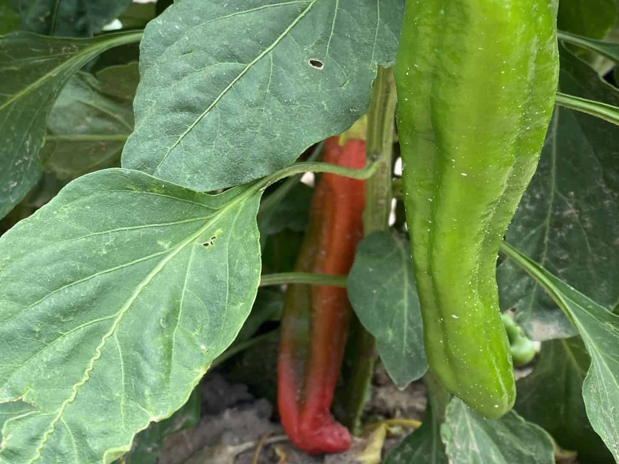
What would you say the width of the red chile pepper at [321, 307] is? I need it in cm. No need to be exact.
3cm

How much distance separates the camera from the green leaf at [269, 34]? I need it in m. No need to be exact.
0.27m

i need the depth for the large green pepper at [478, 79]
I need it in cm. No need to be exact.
25cm

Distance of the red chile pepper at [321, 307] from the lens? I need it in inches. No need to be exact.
16in

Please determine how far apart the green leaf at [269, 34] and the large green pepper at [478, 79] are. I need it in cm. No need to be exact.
6cm

